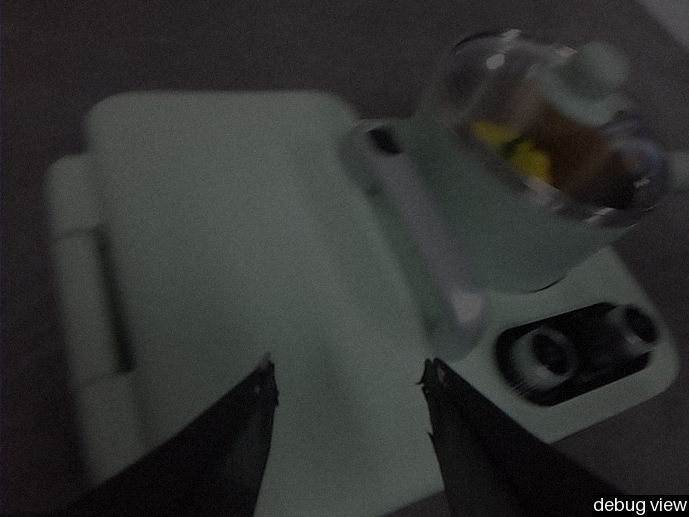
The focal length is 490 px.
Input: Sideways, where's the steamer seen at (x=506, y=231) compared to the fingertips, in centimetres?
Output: 8.8 centimetres right
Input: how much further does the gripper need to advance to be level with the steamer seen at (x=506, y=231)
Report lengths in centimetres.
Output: roughly 16.8 centimetres
